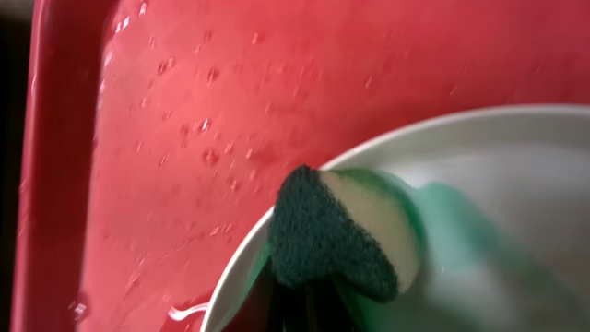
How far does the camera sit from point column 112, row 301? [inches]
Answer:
4.7 inches
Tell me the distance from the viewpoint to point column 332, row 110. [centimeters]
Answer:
10.2 centimeters
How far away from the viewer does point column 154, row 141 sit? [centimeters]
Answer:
11.2 centimeters
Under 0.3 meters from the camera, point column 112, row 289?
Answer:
Yes
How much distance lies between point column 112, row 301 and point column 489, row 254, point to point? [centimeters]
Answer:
14.0 centimeters
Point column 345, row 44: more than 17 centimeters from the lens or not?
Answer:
No
